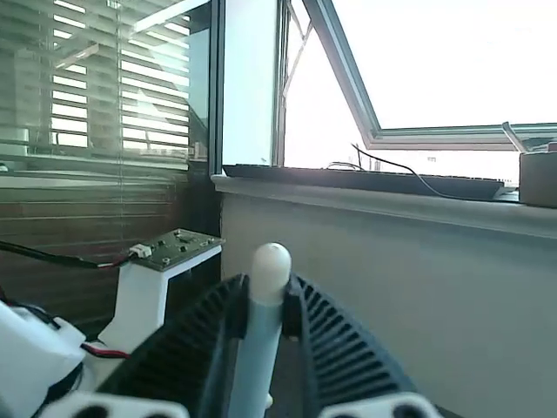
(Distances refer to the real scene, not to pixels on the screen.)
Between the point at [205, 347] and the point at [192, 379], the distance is 0.010 m.
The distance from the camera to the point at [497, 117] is 0.890 m.
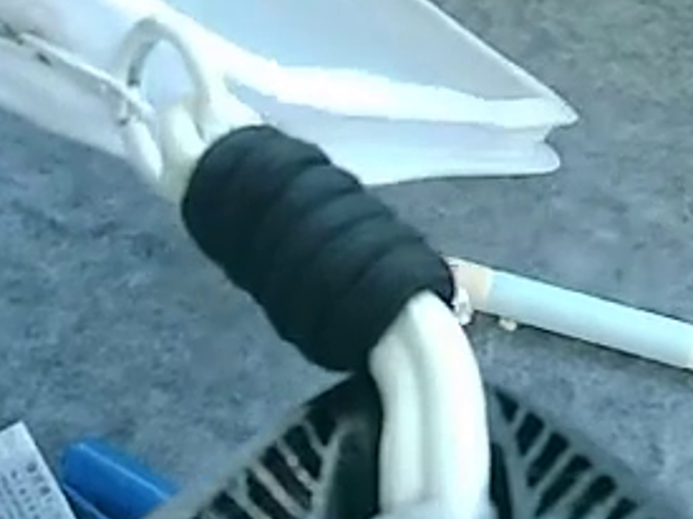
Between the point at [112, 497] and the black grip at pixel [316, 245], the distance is 0.173 m.
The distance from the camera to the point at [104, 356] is 0.306 m.
